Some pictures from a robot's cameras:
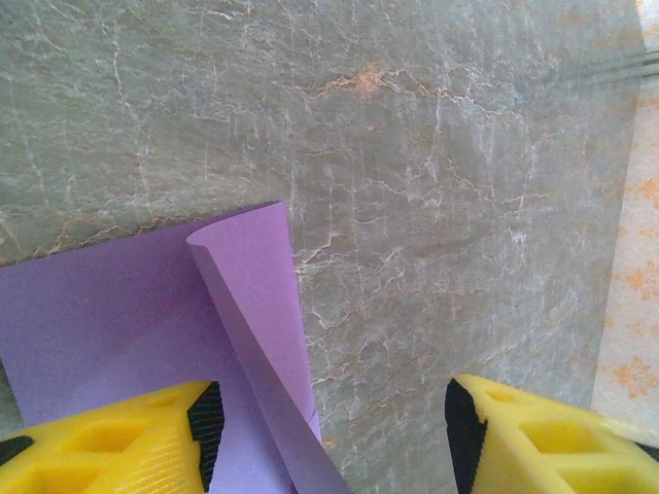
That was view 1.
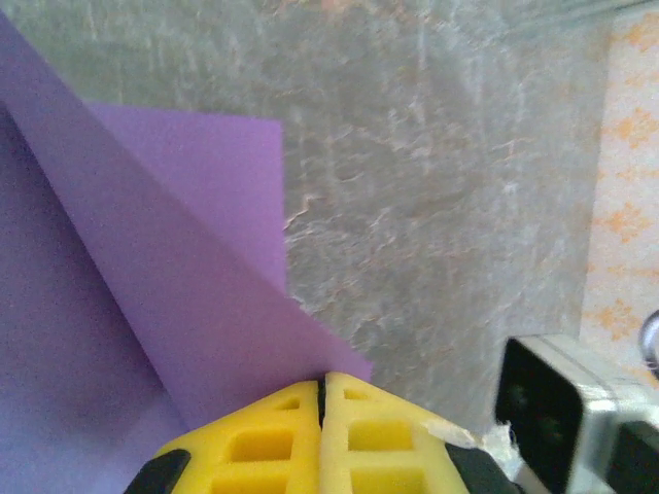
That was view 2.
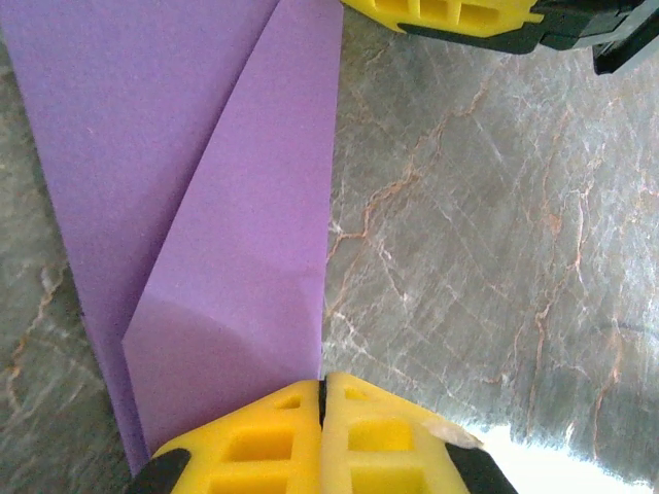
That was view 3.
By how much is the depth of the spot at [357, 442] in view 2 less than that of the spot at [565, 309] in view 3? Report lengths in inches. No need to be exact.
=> 4
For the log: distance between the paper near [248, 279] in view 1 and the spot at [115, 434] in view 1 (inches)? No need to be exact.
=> 3
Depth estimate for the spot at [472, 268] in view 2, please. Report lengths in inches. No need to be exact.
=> 10
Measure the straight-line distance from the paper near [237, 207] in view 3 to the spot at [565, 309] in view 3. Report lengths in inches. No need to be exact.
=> 6
